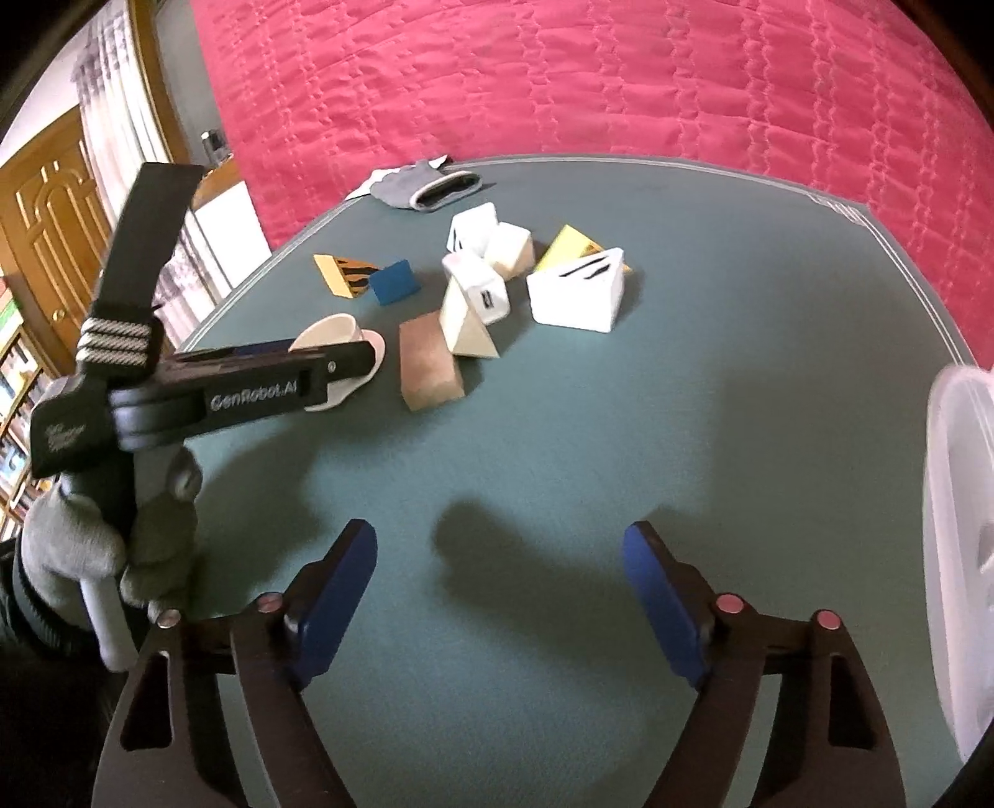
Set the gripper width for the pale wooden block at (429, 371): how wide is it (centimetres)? 2.7 cm.
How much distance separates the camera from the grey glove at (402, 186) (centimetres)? 39.7 cm.
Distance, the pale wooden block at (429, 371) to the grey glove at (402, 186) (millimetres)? 353 mm.
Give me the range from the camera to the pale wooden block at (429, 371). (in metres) 0.180 m.
